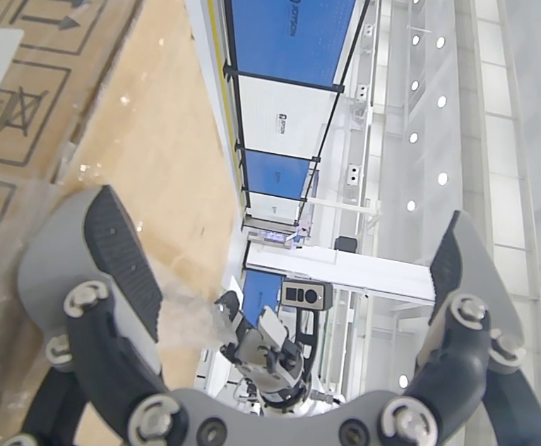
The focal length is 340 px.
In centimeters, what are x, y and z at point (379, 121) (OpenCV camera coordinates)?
(223.4, -207.1, 669.6)

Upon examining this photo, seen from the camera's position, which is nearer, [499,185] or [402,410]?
[402,410]

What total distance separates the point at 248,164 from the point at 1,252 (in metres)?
4.555

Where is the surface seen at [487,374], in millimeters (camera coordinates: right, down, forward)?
(50, 35, 76)

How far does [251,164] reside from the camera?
4.546m

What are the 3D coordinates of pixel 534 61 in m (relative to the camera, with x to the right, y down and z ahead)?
(3.829, -2.328, 4.436)

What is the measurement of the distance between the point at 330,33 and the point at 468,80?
4.249 meters

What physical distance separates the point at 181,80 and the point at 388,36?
796.9cm

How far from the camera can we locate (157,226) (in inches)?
6.21

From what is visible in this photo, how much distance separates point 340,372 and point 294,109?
17.965ft

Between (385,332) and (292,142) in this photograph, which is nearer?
(292,142)

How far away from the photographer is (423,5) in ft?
21.199

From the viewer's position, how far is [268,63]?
2.920 metres

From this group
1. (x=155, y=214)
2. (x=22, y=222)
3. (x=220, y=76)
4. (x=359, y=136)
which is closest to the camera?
(x=22, y=222)

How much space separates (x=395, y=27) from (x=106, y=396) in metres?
8.258

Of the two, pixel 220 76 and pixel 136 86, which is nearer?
pixel 136 86

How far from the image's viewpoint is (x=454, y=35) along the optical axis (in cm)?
564.9

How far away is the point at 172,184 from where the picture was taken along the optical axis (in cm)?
16.7

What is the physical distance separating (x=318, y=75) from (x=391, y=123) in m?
4.307

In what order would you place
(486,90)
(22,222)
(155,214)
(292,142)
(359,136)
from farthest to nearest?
(359,136) > (486,90) > (292,142) > (155,214) > (22,222)

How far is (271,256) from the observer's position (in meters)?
6.516

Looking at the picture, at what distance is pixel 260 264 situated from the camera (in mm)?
6547

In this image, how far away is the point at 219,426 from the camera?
6.5cm
